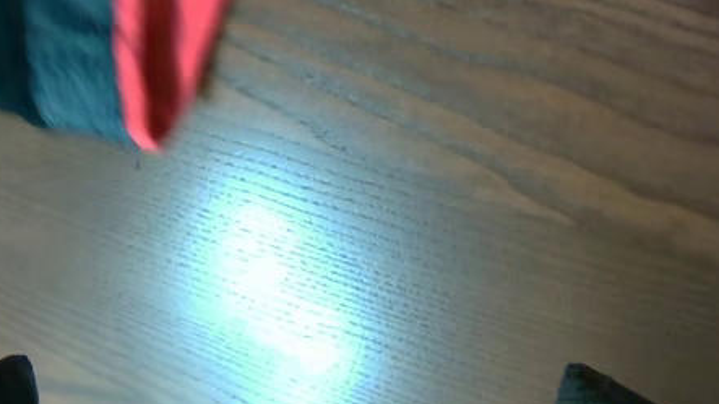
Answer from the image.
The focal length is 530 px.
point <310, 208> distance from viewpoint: 10in
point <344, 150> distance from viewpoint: 9in
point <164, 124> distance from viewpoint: 9in
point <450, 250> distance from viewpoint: 10in
